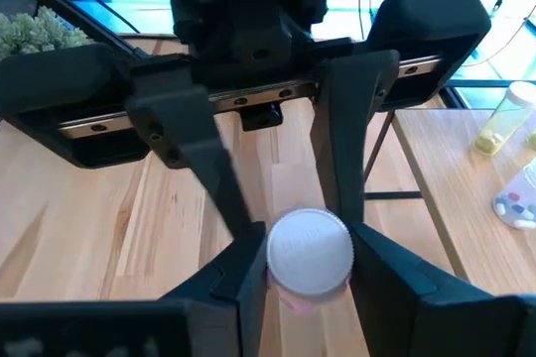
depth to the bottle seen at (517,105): 246 mm.
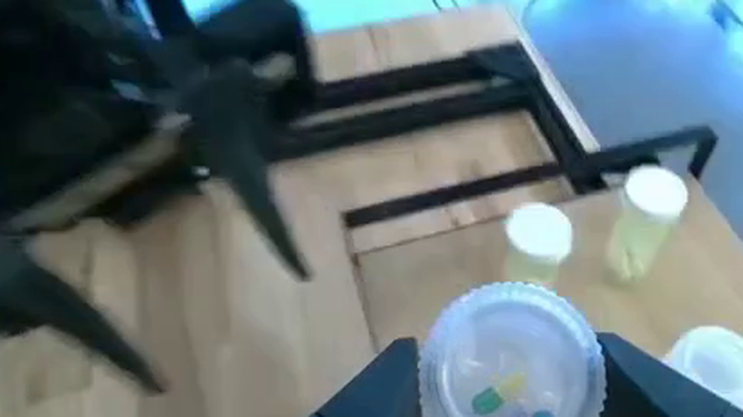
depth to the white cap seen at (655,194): 250 mm.
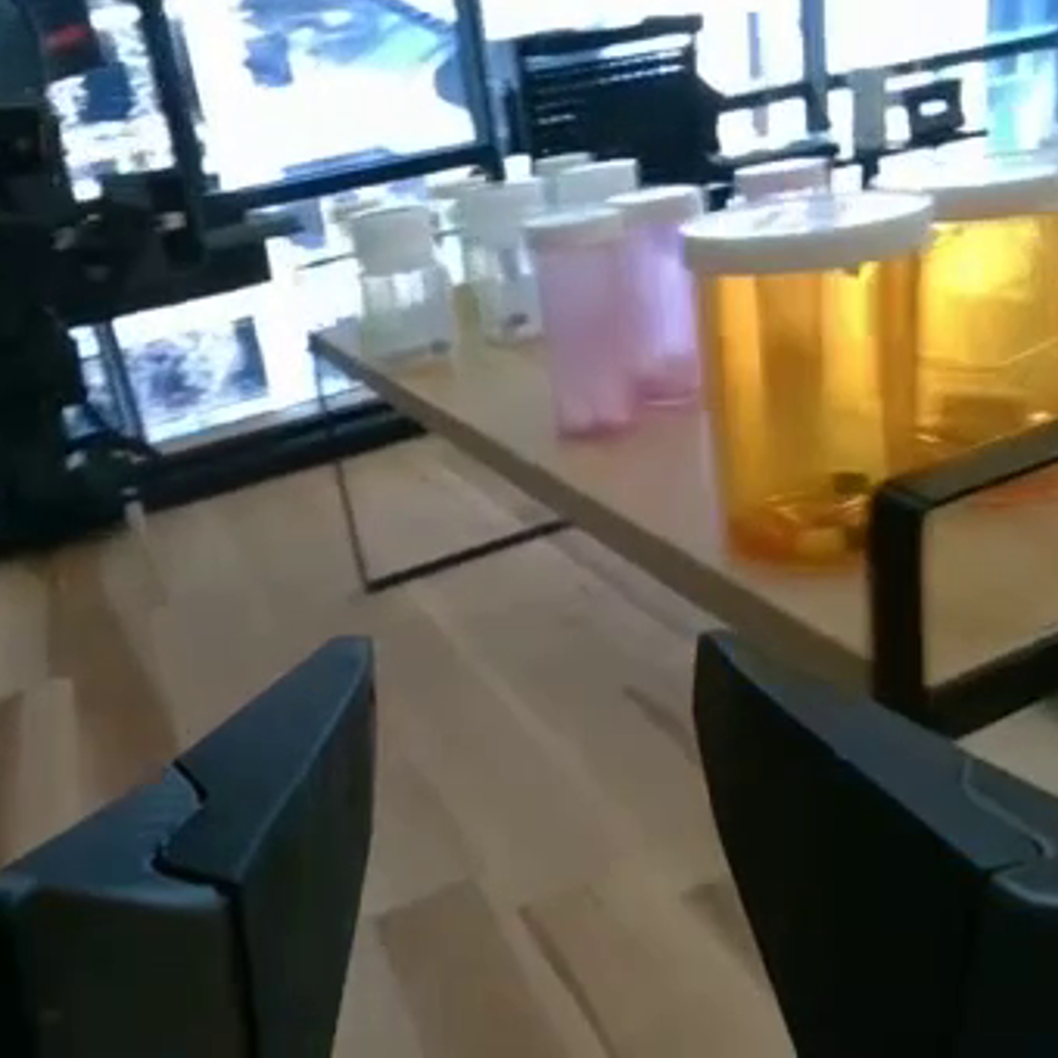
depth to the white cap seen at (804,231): 177 mm.
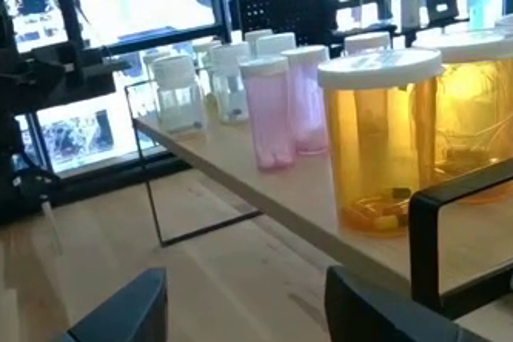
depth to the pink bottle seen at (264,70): 266 mm.
